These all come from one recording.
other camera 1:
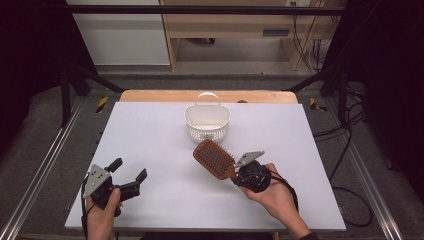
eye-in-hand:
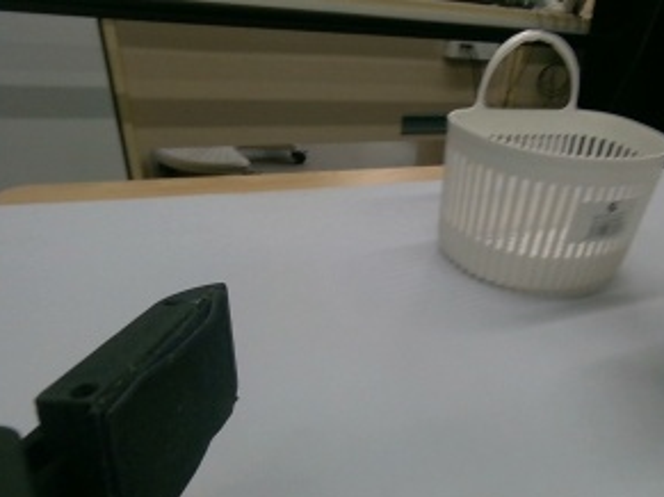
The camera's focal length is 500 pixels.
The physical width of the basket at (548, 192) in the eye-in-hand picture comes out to 142 mm.
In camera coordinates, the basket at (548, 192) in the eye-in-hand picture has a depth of 302 mm.
